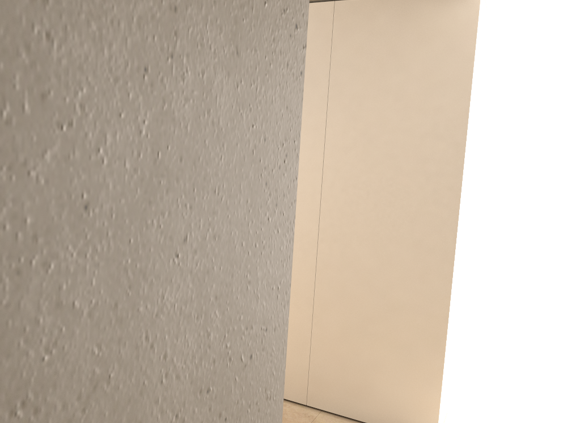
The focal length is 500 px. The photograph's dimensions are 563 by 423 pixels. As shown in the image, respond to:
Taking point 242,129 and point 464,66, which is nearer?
point 242,129

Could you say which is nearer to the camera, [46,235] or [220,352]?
[46,235]

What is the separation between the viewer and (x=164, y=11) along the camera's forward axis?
0.30m

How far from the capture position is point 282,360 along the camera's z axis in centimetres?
51

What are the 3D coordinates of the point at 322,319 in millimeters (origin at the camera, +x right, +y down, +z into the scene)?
(252, 664, 3100)

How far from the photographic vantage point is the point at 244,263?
0.42 metres

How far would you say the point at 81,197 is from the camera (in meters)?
0.26

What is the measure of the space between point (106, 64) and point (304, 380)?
3142 millimetres

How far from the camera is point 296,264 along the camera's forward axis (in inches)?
124

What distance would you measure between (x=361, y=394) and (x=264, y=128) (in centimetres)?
289

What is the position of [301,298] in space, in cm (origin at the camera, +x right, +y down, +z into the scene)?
(13, 55, 315)

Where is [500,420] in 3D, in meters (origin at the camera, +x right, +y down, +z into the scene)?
(1.38, 1.32, 3.18)

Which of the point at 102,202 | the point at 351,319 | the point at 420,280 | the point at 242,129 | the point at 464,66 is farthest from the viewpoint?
the point at 351,319

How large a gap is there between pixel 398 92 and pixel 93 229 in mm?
2723

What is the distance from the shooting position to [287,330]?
1.70 feet

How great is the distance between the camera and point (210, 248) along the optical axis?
373 mm

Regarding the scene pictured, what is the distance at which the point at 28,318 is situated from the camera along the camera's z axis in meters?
0.24

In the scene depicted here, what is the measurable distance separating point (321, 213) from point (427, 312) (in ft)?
2.74

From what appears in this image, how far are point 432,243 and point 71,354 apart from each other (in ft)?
8.81

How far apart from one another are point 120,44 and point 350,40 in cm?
282

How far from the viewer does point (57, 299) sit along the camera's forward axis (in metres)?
0.25

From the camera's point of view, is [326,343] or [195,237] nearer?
[195,237]

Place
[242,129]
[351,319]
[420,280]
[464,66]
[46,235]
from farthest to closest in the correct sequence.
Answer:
[351,319] → [420,280] → [464,66] → [242,129] → [46,235]
